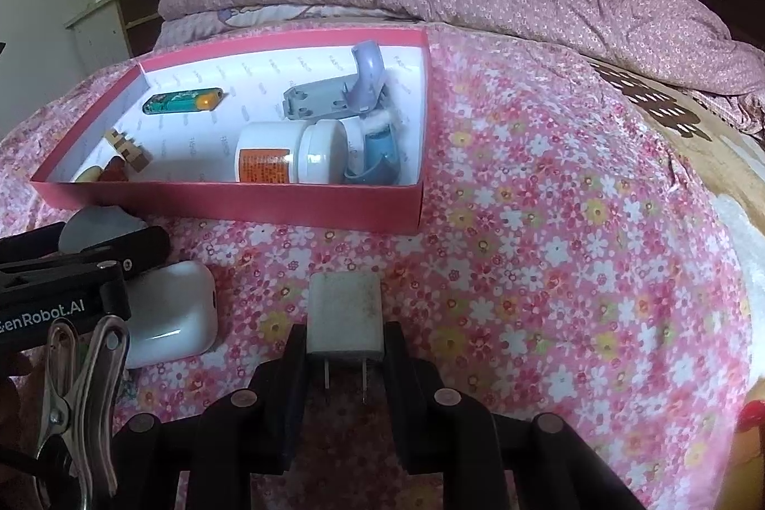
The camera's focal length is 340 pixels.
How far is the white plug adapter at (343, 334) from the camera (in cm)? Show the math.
Physical span ≈ 2.5 cm
Endpoints: (306, 334), (384, 336)
Span in pixels = √((384 − 306)² + (336 − 334)²) = 78 px
Distance = focal length × physical span ÷ span in pixels = 340 × 2.5 ÷ 78 = 10.9 cm
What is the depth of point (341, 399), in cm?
11.5
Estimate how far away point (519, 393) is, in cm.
10.5
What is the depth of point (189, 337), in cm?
11.8
